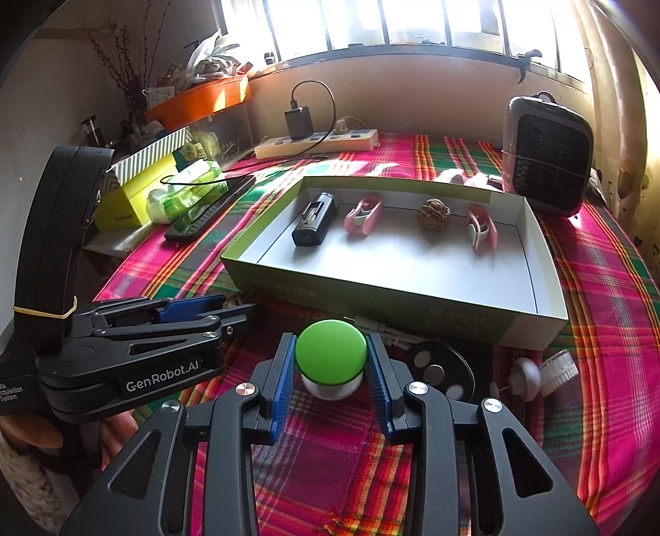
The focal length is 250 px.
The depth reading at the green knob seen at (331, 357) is 10.8 centimeters.
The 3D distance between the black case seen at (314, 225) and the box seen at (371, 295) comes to 10.1 centimeters.
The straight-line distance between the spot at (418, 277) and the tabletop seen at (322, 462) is 14.1 centimeters.
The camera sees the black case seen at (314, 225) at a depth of 21.7 centimeters.
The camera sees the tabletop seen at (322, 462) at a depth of 10.5 centimeters.
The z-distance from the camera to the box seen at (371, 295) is 14.1 centimeters.
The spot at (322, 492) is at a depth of 9.3 centimeters.
